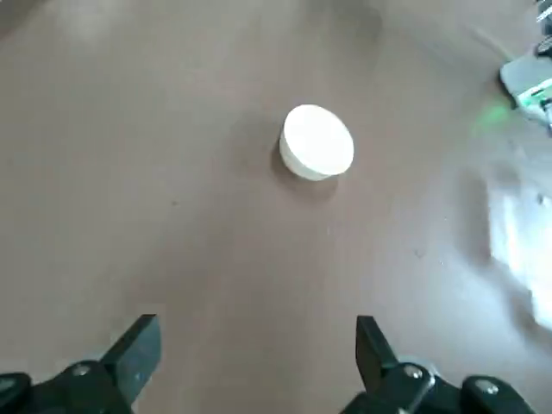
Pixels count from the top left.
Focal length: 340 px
> What depth would a depth sensor at the camera report for the spot at pixel (31, 360)? Tell me briefly.
It's about 31.0 cm away.
> How far away does the spot at pixel (383, 80) sit from the point where this was shot? Tell me briefly.
I'd say 70.6 cm.
> At which pixel can you see the bowl, and how far away, in centimeters? Don't guess: give 'n/a' if it isn't shown.
(317, 142), 51.1 cm
